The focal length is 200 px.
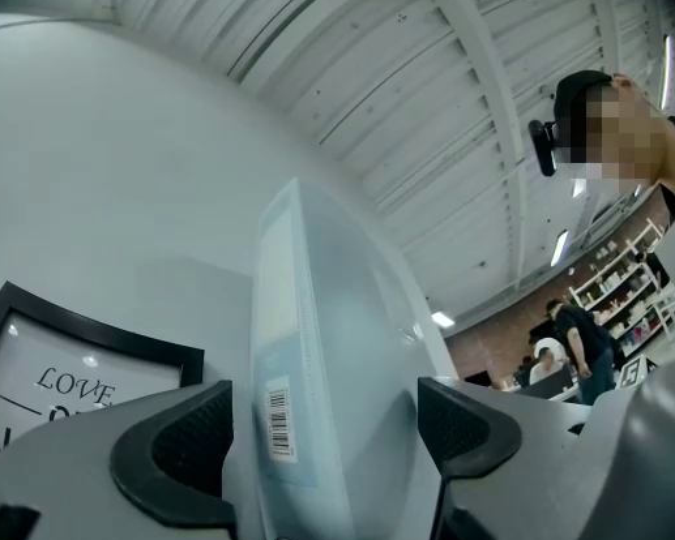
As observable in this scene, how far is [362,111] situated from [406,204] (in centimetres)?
91.5

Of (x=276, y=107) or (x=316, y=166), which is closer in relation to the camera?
(x=316, y=166)

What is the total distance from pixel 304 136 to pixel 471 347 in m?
5.710

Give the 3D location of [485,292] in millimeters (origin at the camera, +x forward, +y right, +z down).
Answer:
(3819, 3262, 452)

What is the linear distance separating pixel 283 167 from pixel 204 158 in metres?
0.248

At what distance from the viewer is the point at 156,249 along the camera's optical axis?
0.134 meters

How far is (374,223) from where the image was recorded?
88.6cm

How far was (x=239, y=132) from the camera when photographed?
1.355 feet

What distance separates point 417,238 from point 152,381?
7.757 feet

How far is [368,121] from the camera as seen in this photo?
1205mm

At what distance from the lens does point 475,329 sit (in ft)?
14.859

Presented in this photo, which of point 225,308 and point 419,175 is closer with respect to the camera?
point 225,308

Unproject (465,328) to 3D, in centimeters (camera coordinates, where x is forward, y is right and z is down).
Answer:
(455.8, 335.7, 146.0)

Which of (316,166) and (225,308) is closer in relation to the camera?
(225,308)

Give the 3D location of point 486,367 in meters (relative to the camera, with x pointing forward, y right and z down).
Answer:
(3.927, 3.721, 2.321)

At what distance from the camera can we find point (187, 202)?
0.189m

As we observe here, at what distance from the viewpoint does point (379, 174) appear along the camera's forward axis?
4.999 ft

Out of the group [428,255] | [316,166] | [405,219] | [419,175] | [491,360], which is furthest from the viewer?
[491,360]

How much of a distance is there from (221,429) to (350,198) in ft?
2.836

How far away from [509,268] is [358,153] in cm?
380.2

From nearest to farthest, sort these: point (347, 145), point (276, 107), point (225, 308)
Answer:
point (225, 308), point (276, 107), point (347, 145)

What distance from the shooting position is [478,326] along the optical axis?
177.73 inches

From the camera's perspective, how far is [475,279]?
3233 mm
